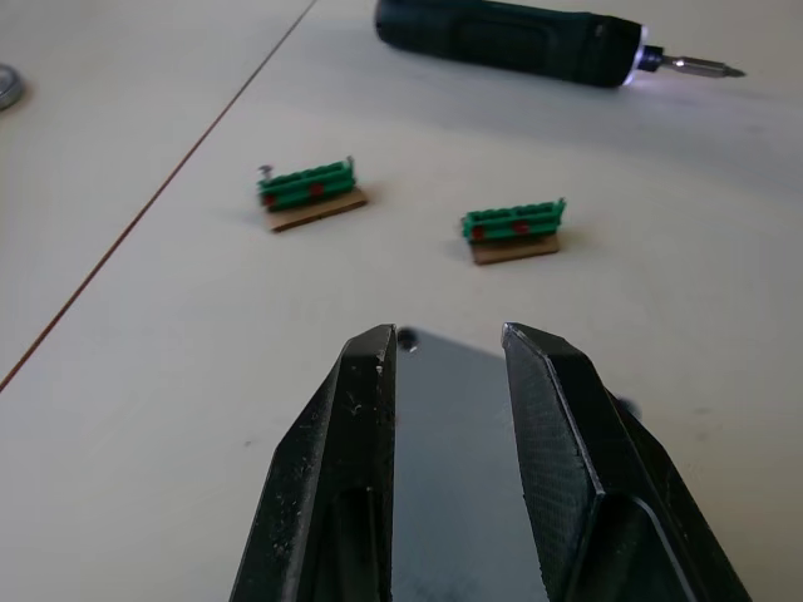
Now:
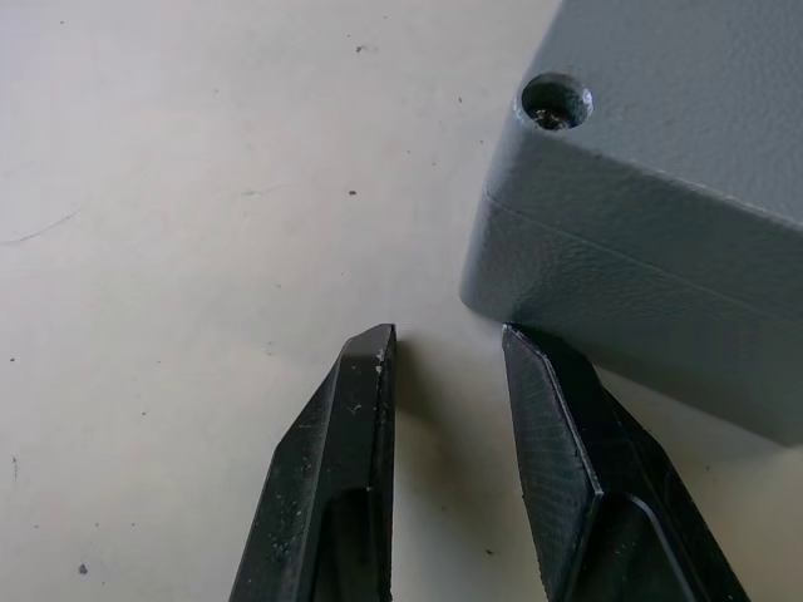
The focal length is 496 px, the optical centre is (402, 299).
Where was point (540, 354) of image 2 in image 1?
on the gripper
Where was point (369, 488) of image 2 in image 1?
on the gripper
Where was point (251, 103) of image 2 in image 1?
[178, 505]
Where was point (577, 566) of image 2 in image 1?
on the gripper
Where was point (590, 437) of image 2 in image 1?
on the gripper
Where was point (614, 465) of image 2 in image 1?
on the gripper
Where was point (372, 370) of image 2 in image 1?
on the gripper
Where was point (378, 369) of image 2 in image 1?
on the gripper
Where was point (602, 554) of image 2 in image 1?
on the gripper
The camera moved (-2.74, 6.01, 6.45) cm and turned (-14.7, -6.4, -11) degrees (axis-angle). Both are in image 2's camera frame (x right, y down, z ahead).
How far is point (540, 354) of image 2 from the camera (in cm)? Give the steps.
Match in image 1: it moves with the camera, so can't triangulate
Depth by eye ≈ 8.0 cm
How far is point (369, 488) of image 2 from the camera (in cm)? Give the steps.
Match in image 1: it moves with the camera, so can't triangulate
Depth by eye ≈ 5.9 cm
